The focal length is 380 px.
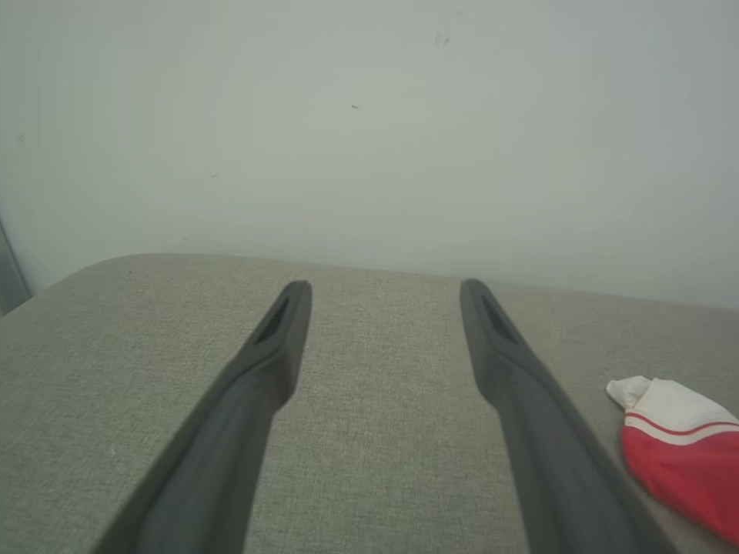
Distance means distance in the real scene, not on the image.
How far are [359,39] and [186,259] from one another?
341 mm

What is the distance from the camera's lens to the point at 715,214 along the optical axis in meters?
0.510

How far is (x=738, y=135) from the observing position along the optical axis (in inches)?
17.98

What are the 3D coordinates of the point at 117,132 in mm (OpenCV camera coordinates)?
(-365, -209, 557)

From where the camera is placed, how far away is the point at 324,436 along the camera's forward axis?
0.784 ft

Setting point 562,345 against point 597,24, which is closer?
point 562,345

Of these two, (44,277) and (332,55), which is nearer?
(332,55)

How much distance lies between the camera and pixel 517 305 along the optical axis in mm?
385

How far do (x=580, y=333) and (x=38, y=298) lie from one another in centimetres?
51.9

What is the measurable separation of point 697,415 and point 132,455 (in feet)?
1.147

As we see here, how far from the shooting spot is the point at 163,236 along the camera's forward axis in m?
0.636

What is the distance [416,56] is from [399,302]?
319 millimetres

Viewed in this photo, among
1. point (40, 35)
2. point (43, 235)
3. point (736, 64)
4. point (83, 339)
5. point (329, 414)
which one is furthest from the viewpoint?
point (43, 235)

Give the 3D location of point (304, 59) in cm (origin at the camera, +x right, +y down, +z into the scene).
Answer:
(-8.4, -28.0, 48.1)

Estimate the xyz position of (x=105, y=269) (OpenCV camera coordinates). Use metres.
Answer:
(-0.290, -0.008, 0.431)

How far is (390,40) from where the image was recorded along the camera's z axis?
459 mm

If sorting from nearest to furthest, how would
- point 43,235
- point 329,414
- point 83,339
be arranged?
1. point 329,414
2. point 83,339
3. point 43,235

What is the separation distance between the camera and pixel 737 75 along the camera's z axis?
1.393ft

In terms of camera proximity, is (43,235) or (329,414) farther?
(43,235)

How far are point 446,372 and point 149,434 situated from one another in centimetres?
20.0

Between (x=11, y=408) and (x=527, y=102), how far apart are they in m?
0.584

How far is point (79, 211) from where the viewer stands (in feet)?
2.073

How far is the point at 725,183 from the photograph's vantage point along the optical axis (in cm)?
48.8
